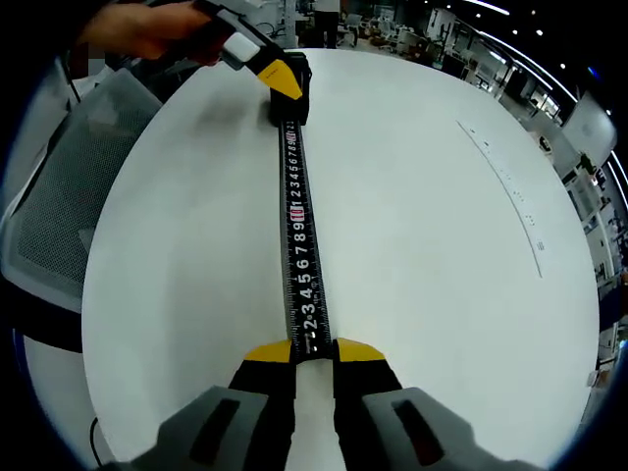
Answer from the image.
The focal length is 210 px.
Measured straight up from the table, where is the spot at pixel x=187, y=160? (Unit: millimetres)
About 0 mm
